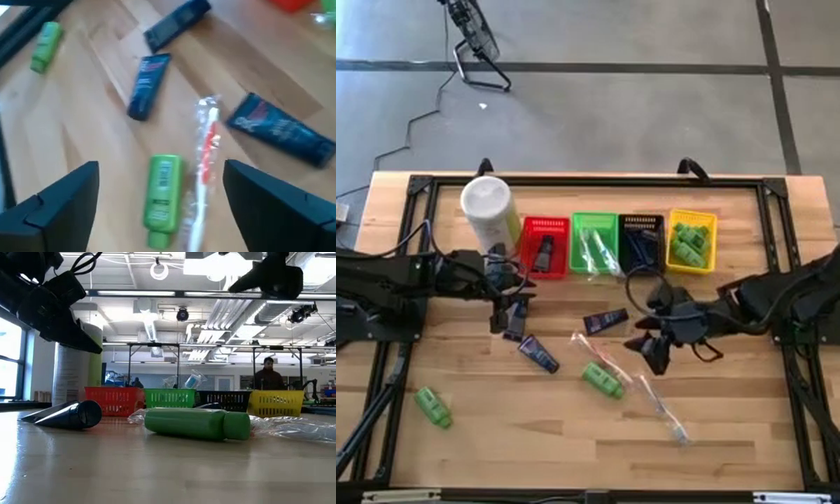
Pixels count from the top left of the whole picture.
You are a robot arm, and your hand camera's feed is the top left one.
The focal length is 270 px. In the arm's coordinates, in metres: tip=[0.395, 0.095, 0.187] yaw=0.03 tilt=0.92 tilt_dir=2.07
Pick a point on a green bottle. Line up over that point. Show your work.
Green bottle: at (160, 199)
Where the gripper would land: (253, 213)
Error right in the image ≈ -0.086 m
Error up in the image ≈ 0.016 m
Image right, in the arm's axes = (cos(yaw), sin(yaw)) = (cos(0.03), sin(0.03)) = (1.000, 0.030)
Image up, in the arm's axes = (-sin(yaw), cos(yaw)) = (-0.030, 1.000)
Move = error right × image right + error up × image up = -0.086 × (1.000, 0.030) + 0.016 × (-0.030, 1.000) = (-0.086, 0.013) m
Goal = tip + move = (0.395, 0.095) + (-0.086, 0.013) = (0.309, 0.108) m
Length of the move = √((-0.086)² + 0.013²) = 0.087 m
Already lined up (within 0.02 m)? 0.087 ≥ 0.02, so no
